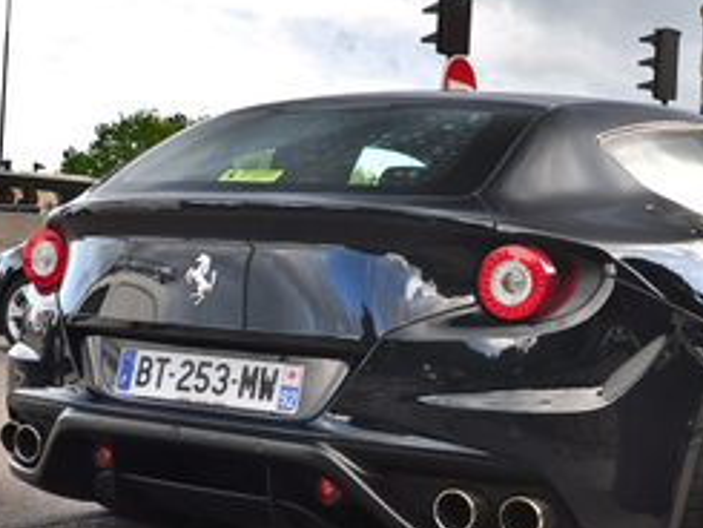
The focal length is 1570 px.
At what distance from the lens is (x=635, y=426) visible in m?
3.60

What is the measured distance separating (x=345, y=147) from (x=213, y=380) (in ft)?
2.60

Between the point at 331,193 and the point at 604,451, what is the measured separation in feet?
2.97

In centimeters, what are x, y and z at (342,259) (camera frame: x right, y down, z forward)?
(-2, -1, 371)

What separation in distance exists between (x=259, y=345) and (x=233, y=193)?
17.2 inches

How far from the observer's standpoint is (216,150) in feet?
14.7

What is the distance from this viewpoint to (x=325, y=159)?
4184 mm

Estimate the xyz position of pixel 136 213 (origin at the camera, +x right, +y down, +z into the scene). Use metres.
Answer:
(-0.57, -0.13, 4.10)

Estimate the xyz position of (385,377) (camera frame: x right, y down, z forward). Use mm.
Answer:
(77, 260, 3609)

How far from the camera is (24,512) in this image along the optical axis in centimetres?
516

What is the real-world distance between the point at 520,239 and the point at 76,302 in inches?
49.3

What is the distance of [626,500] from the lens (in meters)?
3.59

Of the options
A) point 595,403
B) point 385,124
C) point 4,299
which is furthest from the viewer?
point 4,299

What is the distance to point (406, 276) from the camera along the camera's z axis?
3.65 m

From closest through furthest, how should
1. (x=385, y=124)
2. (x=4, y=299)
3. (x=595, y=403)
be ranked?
(x=595, y=403)
(x=385, y=124)
(x=4, y=299)

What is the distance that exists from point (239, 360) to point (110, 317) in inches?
17.4

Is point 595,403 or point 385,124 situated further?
point 385,124

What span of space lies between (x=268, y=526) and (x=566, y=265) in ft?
3.11

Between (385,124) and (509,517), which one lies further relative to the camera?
(385,124)

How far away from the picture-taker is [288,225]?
12.5ft

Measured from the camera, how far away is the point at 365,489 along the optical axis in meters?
3.58

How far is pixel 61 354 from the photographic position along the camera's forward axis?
415 cm

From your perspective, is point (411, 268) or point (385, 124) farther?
point (385, 124)
